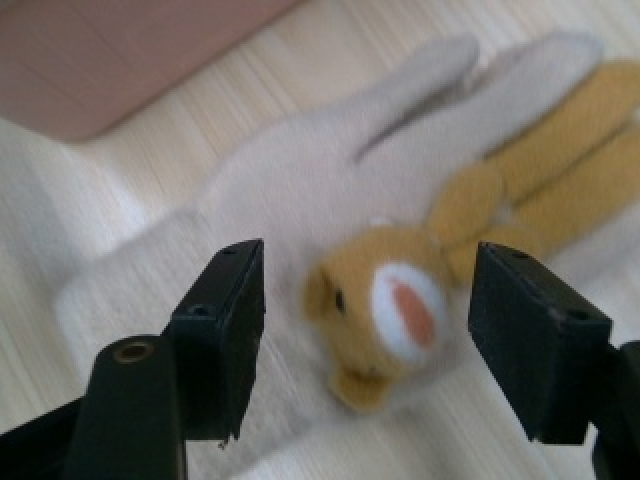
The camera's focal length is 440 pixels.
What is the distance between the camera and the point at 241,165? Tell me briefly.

Around 165 mm.

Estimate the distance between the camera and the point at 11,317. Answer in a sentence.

That's 169 mm.

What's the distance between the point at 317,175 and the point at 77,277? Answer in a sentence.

It's about 102 mm.

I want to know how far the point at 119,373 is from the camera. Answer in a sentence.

Its depth is about 61 mm.

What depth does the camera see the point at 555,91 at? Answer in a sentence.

It's roughly 151 mm from the lens.

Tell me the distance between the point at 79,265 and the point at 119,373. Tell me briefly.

Close to 128 mm.

